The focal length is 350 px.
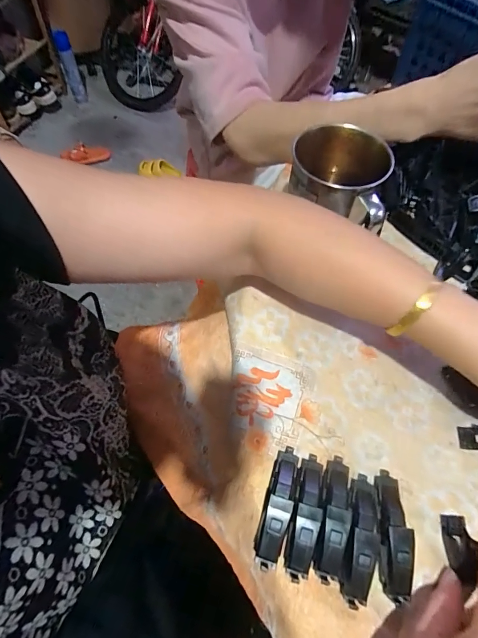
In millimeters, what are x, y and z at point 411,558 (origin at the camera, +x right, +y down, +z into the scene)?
(117, 163, 241)

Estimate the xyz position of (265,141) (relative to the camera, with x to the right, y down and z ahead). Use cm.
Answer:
(3.4, -23.1, 46.1)

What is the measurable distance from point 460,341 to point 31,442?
12.58 inches

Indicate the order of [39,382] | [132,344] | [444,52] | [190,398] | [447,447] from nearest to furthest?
[39,382] < [447,447] < [190,398] < [132,344] < [444,52]

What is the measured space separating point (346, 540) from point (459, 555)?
8.8 centimetres

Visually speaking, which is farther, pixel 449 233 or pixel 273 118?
pixel 273 118

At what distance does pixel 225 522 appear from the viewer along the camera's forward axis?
30.6 centimetres

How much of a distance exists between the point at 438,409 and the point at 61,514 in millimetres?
325

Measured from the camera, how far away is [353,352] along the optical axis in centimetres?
34.0

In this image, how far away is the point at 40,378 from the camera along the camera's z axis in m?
0.24

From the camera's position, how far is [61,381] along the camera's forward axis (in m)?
0.26

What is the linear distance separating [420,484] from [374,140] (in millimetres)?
320

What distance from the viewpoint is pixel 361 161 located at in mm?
385

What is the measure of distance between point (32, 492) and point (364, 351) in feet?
0.99

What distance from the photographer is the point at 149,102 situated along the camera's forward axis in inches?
64.64

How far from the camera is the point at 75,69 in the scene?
4.659ft

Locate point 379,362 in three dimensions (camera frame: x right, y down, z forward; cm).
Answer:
(13.3, 4.1, 33.5)

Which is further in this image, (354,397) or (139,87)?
(139,87)

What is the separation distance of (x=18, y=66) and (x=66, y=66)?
0.701 ft

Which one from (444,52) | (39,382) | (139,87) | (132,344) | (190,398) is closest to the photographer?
(39,382)

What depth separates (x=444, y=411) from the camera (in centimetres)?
31.3

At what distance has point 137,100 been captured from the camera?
5.396 ft

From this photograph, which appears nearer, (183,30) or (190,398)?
(190,398)
